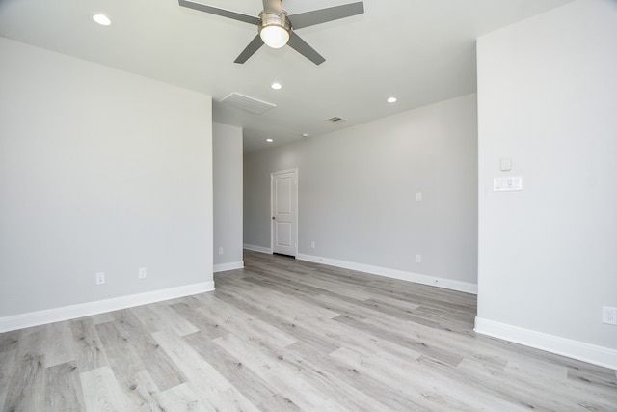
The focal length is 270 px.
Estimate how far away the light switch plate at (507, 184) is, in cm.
226.4
